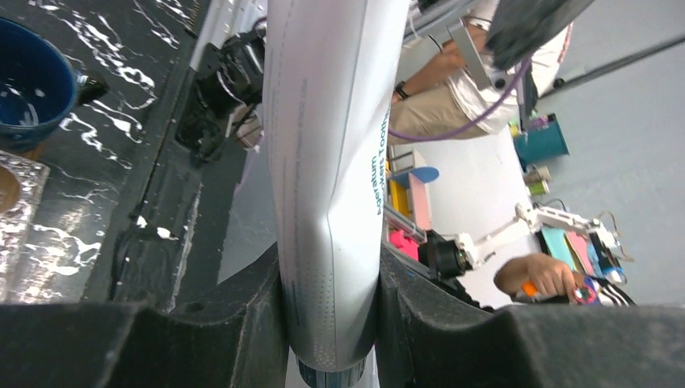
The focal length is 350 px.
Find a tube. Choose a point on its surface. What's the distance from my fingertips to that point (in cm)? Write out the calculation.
Where the fingertips would meet: at (330, 239), depth ≈ 14.9 cm
Tube: at (334, 40), depth ≈ 6.5 cm
Forward = object depth - fingertip depth = 6.5 - 14.9 = -8.4 cm
Right of the fingertips ≈ 0.2 cm
Down from the fingertips ≈ -4.7 cm
Total distance = √(forward² + right² + down²) = √((-8.4)² + 0.2² + (-4.7)²) = 9.6 cm
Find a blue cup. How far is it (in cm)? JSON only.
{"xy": [44, 88], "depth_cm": 29.9}
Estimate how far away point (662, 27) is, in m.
2.070
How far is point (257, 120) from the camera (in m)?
0.594
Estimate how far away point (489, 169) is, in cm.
224.9
